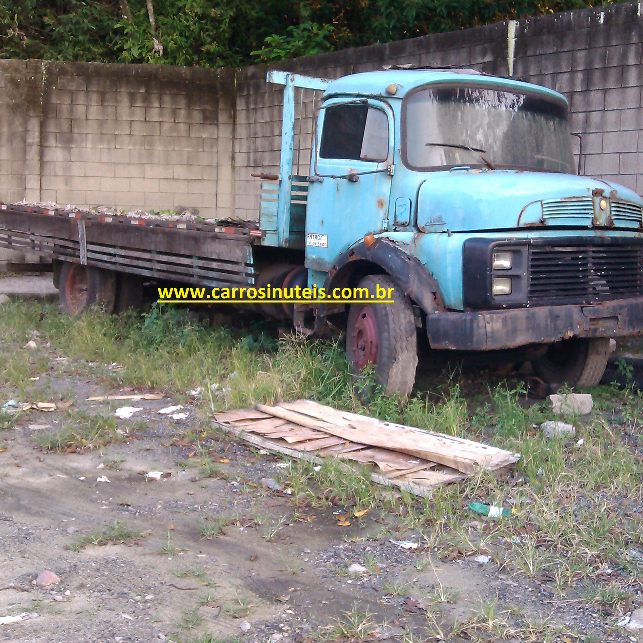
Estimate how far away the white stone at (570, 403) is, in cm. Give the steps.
Endpoints: (548, 400), (592, 400)
Actual size ≈ 31.1 cm
Size in pixels = 592 − 548 = 44 px
Focal length ≈ 880 px
Distance from the camera = focal length × actual size ÷ size in pixels = 880 × 31.1 ÷ 44 = 622.0 cm
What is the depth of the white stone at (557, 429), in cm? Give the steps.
Endpoints: (540, 429), (575, 429)
Actual size ≈ 22.0 cm
Size in pixels = 575 − 540 = 35 px
Distance from the camera = focal length × actual size ÷ size in pixels = 880 × 22.0 ÷ 35 = 553.1 cm
